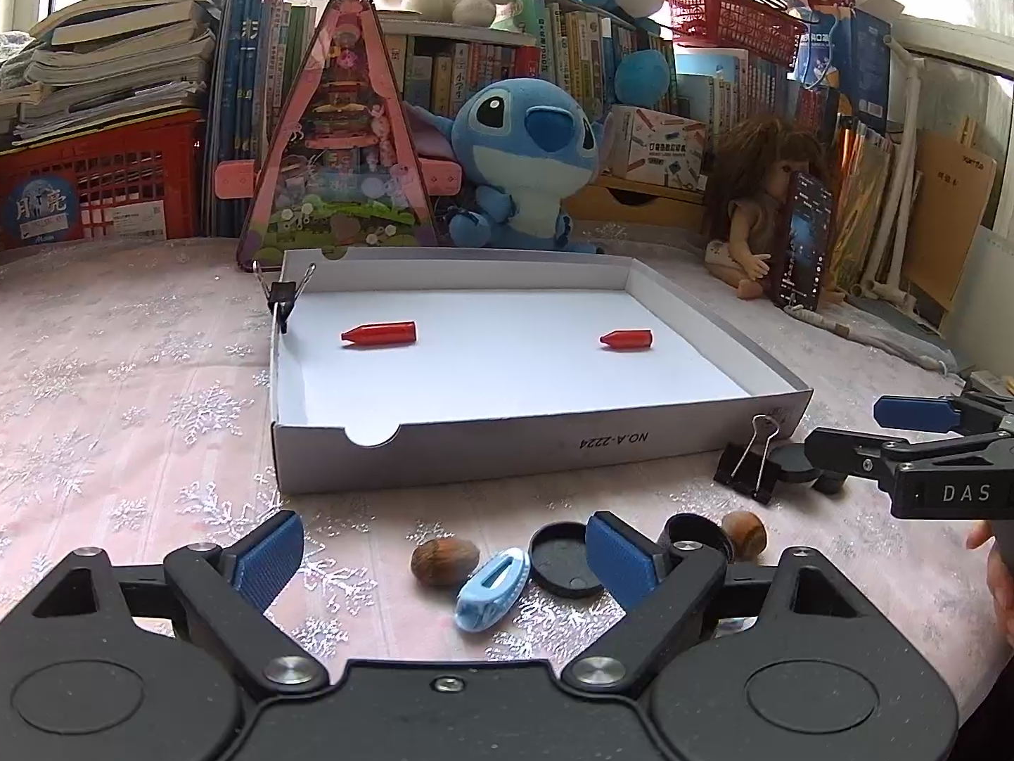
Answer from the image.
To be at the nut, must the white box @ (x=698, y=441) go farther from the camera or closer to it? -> closer
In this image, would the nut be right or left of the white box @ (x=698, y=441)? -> left
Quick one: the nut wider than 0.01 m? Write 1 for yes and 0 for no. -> 1
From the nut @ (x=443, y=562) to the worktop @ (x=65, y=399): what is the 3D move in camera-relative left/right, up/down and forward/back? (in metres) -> left by 0.209 m / up by 0.053 m / forward by 0.065 m
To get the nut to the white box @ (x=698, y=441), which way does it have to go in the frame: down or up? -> up
